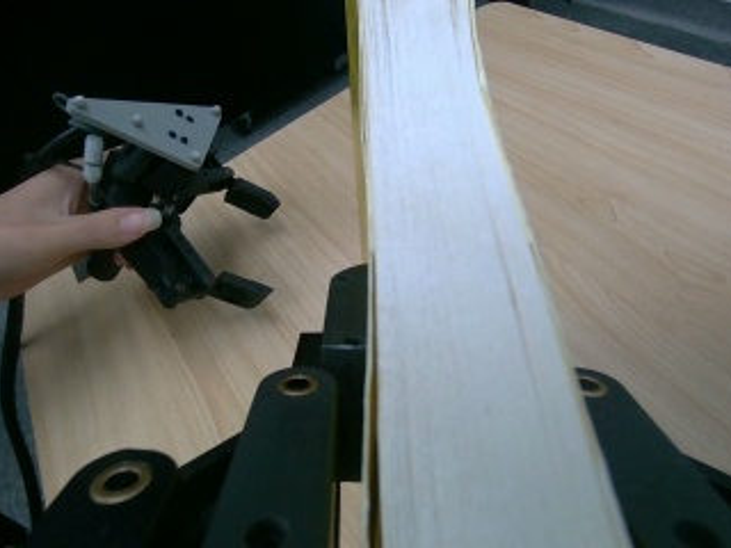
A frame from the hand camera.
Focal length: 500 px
Q: Taking depth into account, what's the distance between the spot at pixel (243, 254) and the spot at pixel (713, 129)? Use centimetres.
A: Around 37.5 centimetres, point to point.
Q: Estimate how far the spot at pixel (355, 247) lies from the spot at pixel (640, 389) in the physical scene. Use centimetres.
A: approx 21.4 centimetres
Q: the spot at pixel (293, 425) vs the spot at pixel (640, 389), which is further away
A: The spot at pixel (640, 389).
Q: Which is more close to camera, the spot at pixel (243, 254) or the spot at pixel (151, 199)?
A: Looks like the spot at pixel (151, 199).
Q: Seen from the camera, which is farther off, the spot at pixel (122, 231) or the spot at pixel (713, 129)?
A: The spot at pixel (713, 129).
